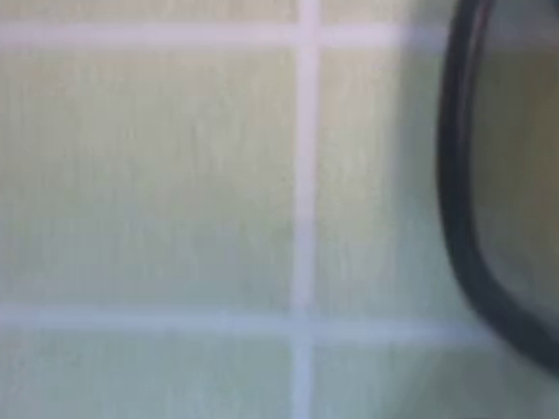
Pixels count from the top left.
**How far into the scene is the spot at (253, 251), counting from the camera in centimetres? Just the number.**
16.4

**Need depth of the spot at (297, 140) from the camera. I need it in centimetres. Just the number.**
16.1

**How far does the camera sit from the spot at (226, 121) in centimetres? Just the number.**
16.2

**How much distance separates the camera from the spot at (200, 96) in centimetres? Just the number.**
16.2

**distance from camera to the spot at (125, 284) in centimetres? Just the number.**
16.9

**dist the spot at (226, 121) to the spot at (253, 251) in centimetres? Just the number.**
1.9

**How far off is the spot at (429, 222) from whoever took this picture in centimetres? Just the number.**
15.9

